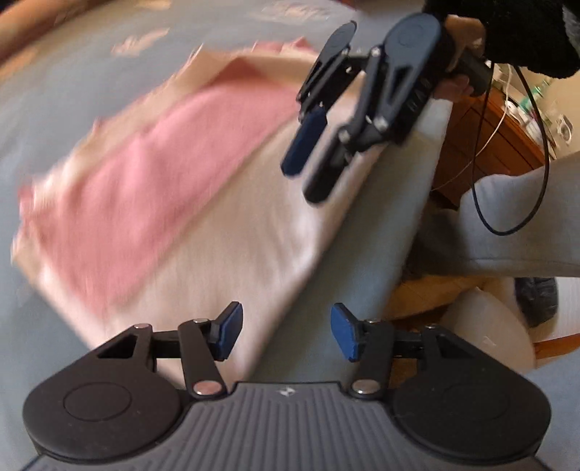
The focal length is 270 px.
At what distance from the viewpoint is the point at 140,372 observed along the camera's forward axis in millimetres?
62

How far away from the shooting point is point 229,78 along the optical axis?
295mm

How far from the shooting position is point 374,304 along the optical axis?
0.732ft

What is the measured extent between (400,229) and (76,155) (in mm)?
357

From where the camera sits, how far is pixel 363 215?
0.26 metres

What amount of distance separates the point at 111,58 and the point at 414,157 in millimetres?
509

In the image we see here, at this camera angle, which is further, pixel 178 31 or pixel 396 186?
pixel 178 31

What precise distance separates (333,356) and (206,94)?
310 millimetres

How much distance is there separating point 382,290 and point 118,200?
0.24 m

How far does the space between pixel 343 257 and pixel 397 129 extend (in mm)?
129

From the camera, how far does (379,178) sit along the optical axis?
11.42 inches

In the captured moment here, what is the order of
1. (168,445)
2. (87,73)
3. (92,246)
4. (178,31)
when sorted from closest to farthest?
(168,445), (92,246), (87,73), (178,31)

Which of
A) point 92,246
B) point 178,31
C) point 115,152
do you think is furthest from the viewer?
point 178,31

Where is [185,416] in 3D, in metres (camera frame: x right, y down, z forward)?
(-0.024, 0.040, 0.050)

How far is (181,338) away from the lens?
91 mm

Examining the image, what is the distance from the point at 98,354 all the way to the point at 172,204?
0.491ft

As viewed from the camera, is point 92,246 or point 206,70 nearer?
point 92,246

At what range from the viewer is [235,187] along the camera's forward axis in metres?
0.22

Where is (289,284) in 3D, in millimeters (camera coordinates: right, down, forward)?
(2, 29, 203)

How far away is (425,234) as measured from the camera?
0.46 metres

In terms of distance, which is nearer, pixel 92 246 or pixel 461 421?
pixel 461 421

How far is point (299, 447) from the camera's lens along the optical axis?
4.2 centimetres

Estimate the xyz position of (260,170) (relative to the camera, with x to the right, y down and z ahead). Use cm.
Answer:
(-2.5, -6.7, 23.5)
